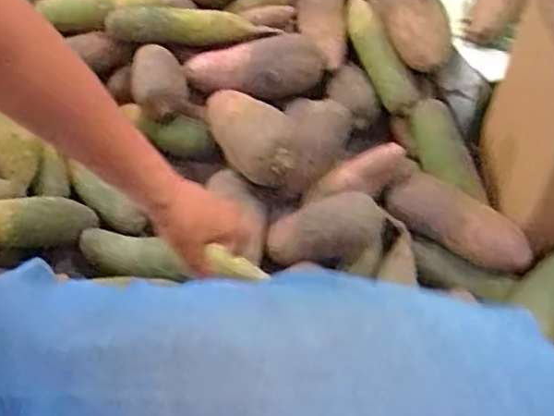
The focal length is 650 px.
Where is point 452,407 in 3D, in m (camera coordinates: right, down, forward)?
(0.050, 0.057, 0.200)

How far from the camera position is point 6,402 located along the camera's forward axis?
0.958 feet

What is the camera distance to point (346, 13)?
970mm

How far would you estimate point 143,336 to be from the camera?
0.262 metres

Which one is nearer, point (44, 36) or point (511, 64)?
point (44, 36)

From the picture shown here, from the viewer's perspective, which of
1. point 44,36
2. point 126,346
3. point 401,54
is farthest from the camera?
point 401,54

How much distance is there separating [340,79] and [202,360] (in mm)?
715

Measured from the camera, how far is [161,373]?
24.9 cm

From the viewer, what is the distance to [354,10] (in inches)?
38.22

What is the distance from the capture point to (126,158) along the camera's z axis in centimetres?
47.1

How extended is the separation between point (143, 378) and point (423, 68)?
71.2cm

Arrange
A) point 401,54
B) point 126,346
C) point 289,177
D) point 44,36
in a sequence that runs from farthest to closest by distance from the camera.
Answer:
point 401,54, point 289,177, point 44,36, point 126,346

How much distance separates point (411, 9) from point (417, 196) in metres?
0.255

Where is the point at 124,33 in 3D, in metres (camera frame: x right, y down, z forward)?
(-0.220, -0.251, 0.898)

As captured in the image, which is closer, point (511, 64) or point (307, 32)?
point (511, 64)

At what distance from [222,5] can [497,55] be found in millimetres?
390

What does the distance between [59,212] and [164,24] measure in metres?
0.317

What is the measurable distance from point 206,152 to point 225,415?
670mm

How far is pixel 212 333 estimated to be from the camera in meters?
0.246

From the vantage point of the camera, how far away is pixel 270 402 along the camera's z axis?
22.1cm

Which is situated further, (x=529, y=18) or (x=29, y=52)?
(x=529, y=18)

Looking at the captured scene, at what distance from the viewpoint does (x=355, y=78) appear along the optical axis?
90.0cm

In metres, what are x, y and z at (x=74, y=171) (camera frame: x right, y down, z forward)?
(-0.258, -0.046, 0.802)
